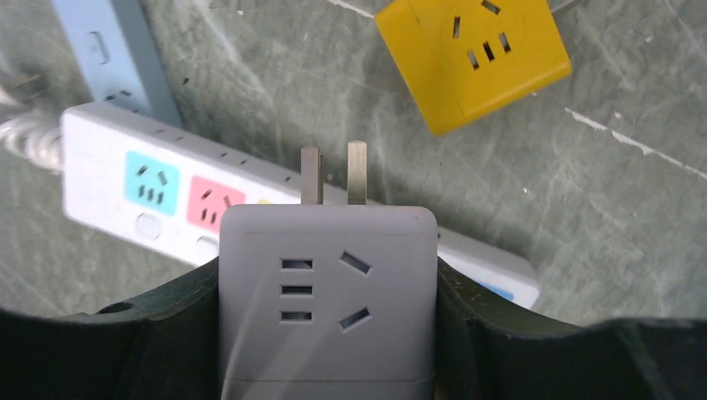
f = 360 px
The estimated distance from the surface at (x=662, y=137) to the surface at (x=481, y=212) is 3.9 inches.
The estimated distance from the surface at (x=79, y=207) to the surface at (x=679, y=306) is 15.0 inches.
The estimated distance from the surface at (x=86, y=248) to the surface at (x=517, y=107) is 15.6 inches.
The distance from the camera to the surface at (x=481, y=212) is 9.0 inches.
